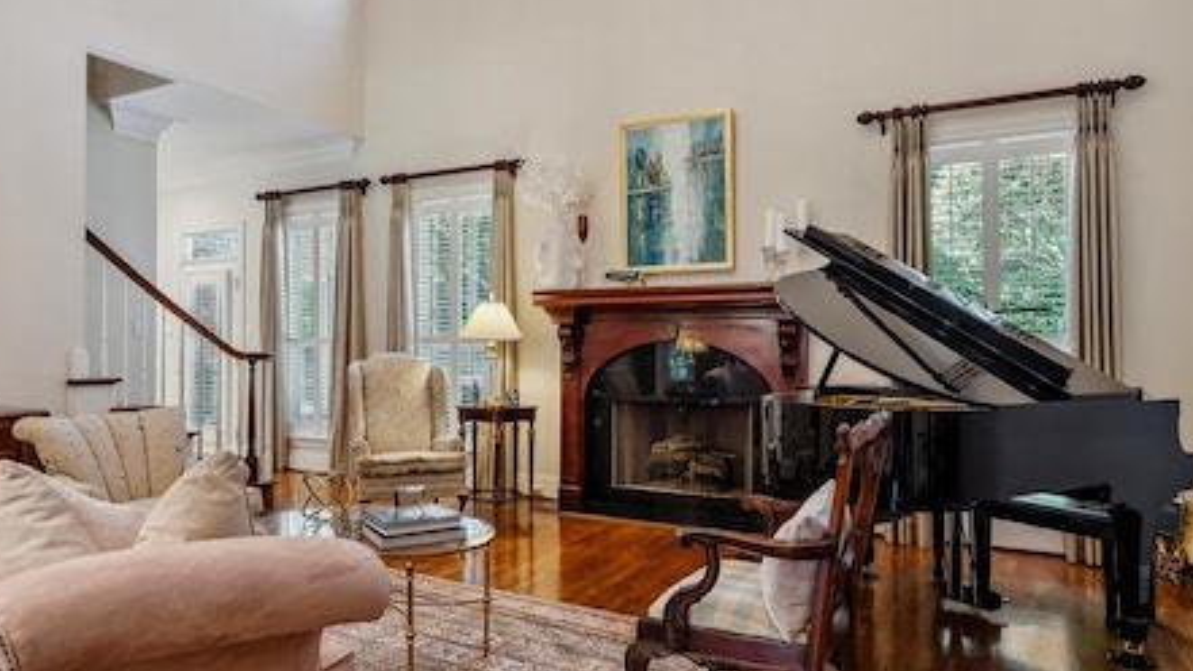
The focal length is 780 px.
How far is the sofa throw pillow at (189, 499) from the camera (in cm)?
143.0
